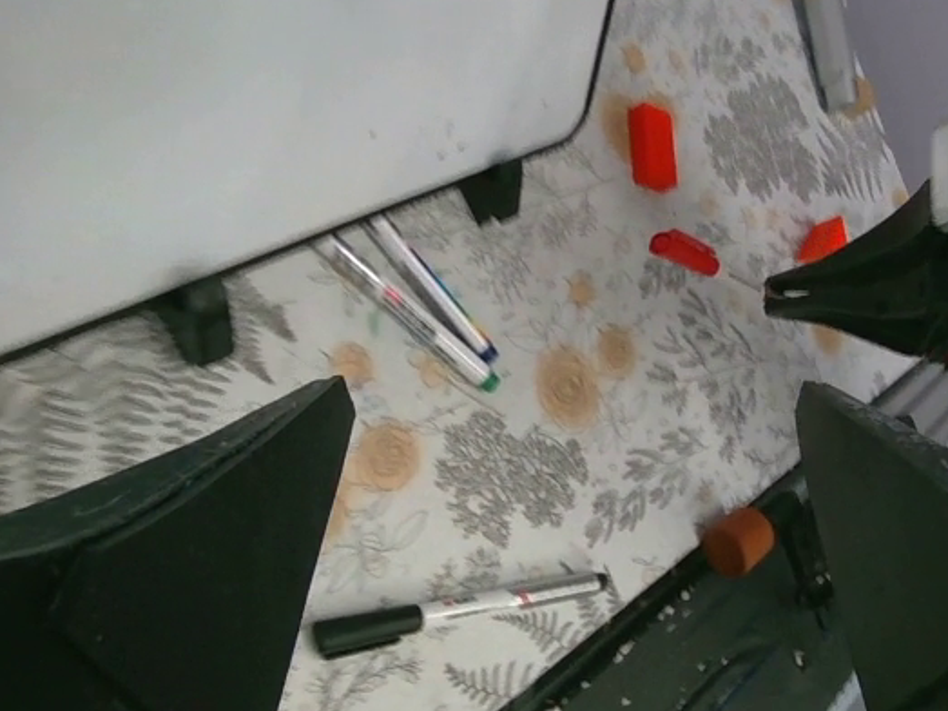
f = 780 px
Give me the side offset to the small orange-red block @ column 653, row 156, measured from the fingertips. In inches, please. Right 1.8 in
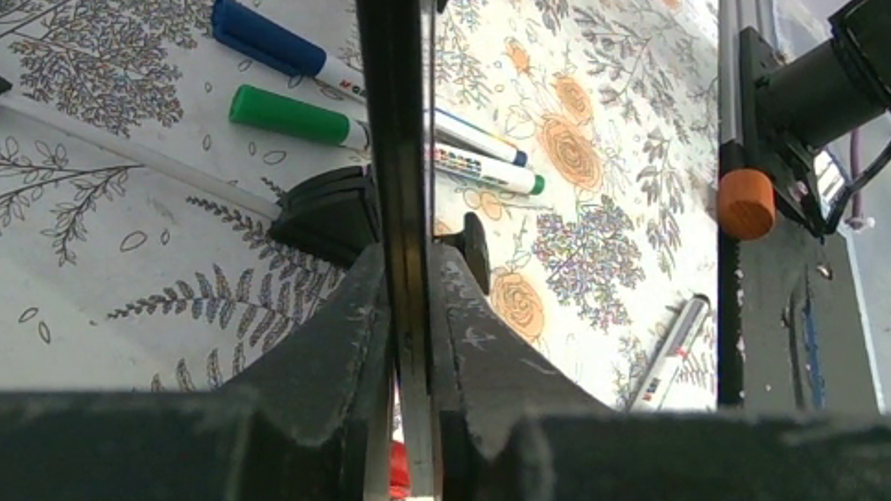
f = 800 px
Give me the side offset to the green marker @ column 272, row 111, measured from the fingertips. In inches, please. Left 1.8 in
